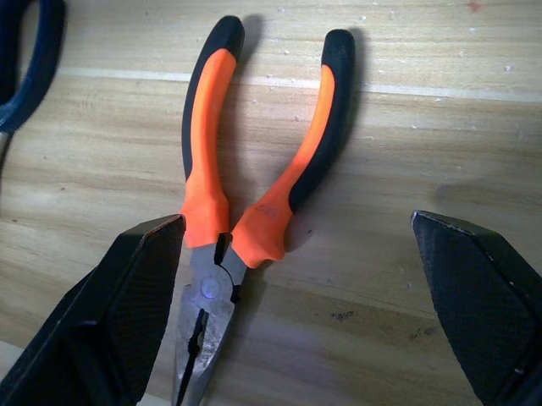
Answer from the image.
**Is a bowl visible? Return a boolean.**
false

**Point to the orange-handled pliers. Write "unknown" for anything that's not in the picture.**
(248, 212)

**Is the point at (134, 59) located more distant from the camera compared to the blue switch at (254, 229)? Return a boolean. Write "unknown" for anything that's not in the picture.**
unknown

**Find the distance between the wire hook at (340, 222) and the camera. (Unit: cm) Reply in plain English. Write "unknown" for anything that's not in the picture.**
unknown

